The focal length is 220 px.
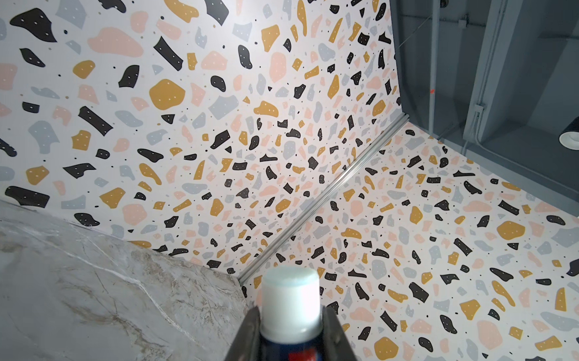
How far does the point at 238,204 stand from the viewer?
727 mm

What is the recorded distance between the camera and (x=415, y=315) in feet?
2.05

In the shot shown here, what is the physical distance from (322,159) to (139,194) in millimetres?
576

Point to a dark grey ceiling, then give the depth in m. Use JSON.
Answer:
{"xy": [531, 57], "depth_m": 2.033}

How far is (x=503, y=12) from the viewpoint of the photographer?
172.7 cm

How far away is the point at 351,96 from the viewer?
29.77 inches

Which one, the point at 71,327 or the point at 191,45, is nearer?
the point at 71,327

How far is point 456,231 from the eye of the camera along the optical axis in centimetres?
69.4

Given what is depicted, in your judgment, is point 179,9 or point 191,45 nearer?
point 179,9

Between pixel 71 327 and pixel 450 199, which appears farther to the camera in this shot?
pixel 450 199

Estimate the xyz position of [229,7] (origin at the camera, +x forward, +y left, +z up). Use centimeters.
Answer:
(47.1, 11.9, 32.1)

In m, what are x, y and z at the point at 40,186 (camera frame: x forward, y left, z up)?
(0.447, 0.489, -0.011)

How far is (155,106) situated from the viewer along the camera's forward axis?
0.48m

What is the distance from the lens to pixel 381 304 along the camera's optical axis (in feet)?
2.22

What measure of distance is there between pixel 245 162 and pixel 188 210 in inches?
8.28

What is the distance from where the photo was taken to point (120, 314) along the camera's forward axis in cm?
41.2

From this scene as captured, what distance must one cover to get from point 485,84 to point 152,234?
2.85 m

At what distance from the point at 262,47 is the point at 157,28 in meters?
0.21
